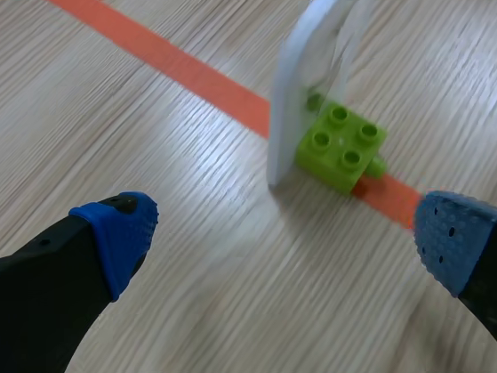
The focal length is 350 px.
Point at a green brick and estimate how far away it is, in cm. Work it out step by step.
Location: (337, 150)
Edges: (326, 183), (364, 119)
Size in pixels = √((364 - 326)² + (183 - 119)²) = 74 px
True size ≈ 3.6 cm
Depth = focal length · true size / size in pixels = 350 · 3.6 / 74 = 17.0 cm
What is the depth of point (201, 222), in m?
0.179
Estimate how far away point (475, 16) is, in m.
0.209
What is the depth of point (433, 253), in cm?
10.4
